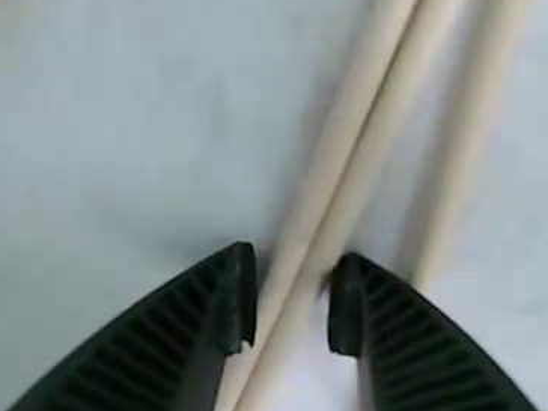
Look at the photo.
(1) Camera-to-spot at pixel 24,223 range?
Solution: 12.4 centimetres.
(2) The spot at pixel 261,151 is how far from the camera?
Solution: 11.7 centimetres.
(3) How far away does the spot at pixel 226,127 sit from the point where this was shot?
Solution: 11.6 centimetres.
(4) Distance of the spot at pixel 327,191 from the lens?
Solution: 11.8 centimetres.
